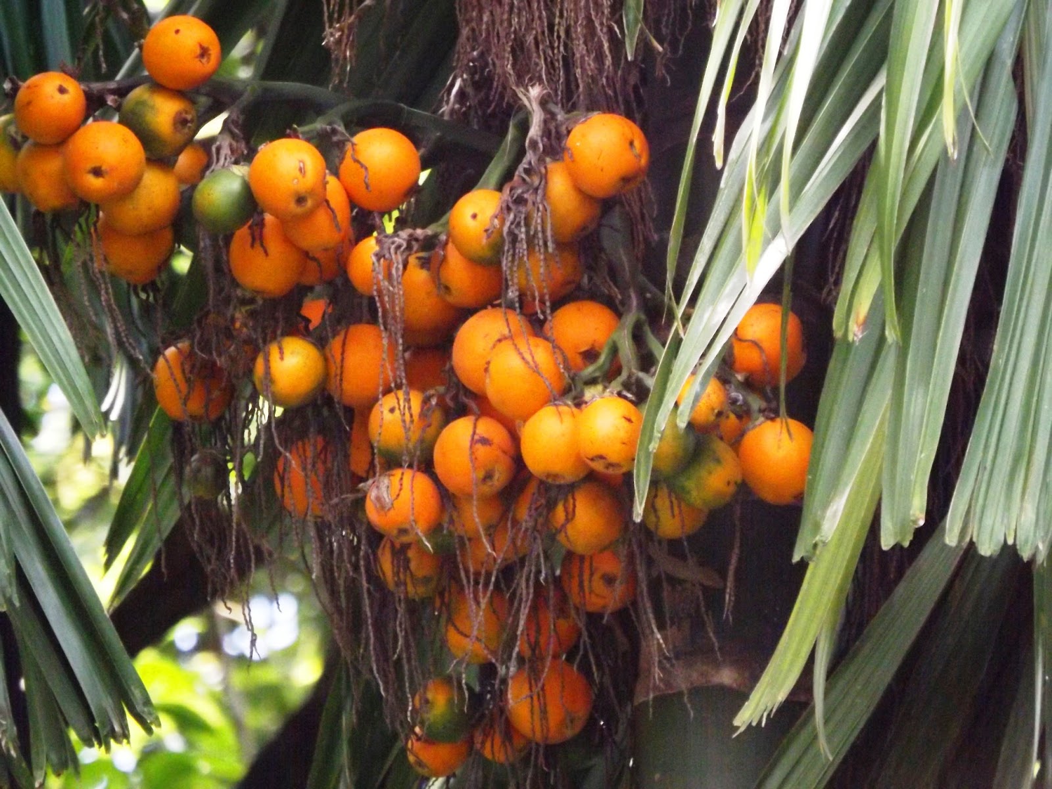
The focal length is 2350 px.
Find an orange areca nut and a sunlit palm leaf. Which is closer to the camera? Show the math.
Orange areca nut: at (548, 701), depth ≈ 128.2 cm
Sunlit palm leaf: at (944, 294), depth ≈ 104.4 cm
Compare the depths: 104.4 < 128.2
Answer: sunlit palm leaf
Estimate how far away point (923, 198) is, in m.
1.07
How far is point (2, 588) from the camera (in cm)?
113.2
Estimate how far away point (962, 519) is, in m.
0.99
